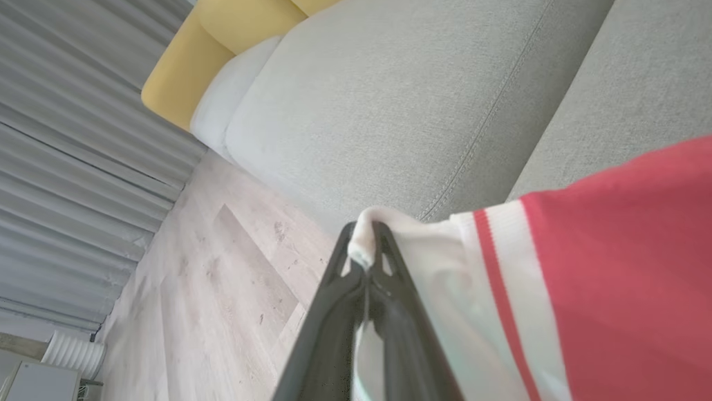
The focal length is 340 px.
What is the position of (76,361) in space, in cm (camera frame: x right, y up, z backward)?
(-189.3, -108.9, -223.4)

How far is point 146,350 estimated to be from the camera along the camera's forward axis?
1821mm

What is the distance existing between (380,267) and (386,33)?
0.570 meters

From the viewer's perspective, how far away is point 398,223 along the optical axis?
10.3cm

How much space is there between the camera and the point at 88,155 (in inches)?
105.77

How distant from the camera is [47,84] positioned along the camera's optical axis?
8.098ft

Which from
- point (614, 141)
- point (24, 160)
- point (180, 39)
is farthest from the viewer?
point (24, 160)

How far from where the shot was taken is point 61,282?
108.27 inches

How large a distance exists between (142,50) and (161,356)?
93.73 inches

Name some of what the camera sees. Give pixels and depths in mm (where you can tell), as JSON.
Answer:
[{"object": "low cabinet", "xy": [33, 399], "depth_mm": 1749}, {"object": "garment", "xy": [670, 276]}]

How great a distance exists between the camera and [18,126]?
2.428 m

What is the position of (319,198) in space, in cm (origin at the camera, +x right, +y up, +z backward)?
(-5.9, 0.4, -54.7)

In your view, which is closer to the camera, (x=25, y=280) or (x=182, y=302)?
(x=182, y=302)

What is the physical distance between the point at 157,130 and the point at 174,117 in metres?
0.824

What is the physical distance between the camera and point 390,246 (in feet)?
0.302

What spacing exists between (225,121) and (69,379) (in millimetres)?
2004

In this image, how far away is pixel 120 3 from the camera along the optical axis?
2590 millimetres

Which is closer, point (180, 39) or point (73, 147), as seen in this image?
point (180, 39)
